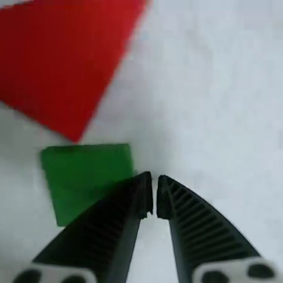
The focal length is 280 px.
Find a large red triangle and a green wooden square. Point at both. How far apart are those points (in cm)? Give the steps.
Large red triangle: pixel (52, 59), depth ≈ 10.2 cm
Green wooden square: pixel (85, 177), depth ≈ 11.6 cm
Difference across the image ≈ 4.5 cm
Depth difference = 11.6 − 10.2 = 1.4 cm
Straight-line distance = √(difference across the image² + depth difference²) = √(4.5² + 1.4²) = 4.7 cm
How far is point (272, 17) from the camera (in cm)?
10.3
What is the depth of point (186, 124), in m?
0.117
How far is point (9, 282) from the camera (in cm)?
7.0
